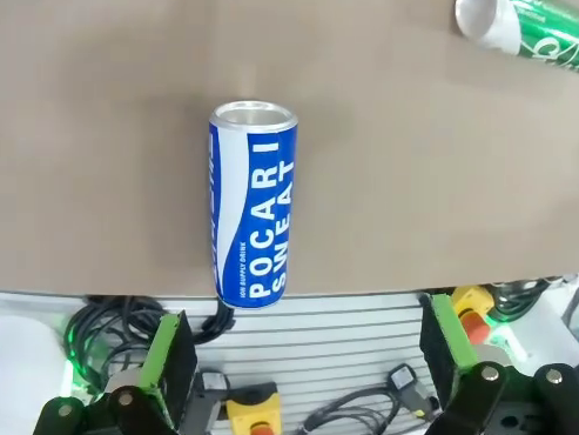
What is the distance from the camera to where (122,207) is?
0.281 meters

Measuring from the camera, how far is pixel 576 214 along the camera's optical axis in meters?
0.398

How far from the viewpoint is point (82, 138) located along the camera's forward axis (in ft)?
0.818

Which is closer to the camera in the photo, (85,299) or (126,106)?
(126,106)

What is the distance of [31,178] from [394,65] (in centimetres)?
26.0

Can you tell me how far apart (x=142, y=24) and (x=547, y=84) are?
0.319m

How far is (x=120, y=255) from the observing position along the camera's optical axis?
11.81 inches

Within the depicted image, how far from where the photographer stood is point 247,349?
22.65 inches

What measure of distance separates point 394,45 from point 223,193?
5.87 inches

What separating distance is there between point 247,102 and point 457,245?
9.25 inches

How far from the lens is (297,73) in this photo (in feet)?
0.854

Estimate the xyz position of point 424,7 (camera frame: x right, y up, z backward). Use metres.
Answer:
(0.092, 0.140, -0.253)

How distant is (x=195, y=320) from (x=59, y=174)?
313mm

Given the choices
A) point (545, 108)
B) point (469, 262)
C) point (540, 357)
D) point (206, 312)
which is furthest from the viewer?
point (540, 357)

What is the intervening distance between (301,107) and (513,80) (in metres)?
0.177

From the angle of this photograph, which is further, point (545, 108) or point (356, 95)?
point (545, 108)

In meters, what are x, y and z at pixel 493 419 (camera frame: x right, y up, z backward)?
(0.053, -0.053, -0.094)

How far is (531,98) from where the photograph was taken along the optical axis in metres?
0.308

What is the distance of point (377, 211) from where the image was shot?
33.1 cm

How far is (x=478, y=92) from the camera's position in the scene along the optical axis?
295mm

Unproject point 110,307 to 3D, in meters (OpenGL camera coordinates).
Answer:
(-0.206, -0.105, -0.456)

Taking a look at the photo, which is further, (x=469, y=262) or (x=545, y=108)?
(x=469, y=262)

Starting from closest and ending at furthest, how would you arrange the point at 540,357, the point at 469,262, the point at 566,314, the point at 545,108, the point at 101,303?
the point at 545,108, the point at 469,262, the point at 101,303, the point at 540,357, the point at 566,314
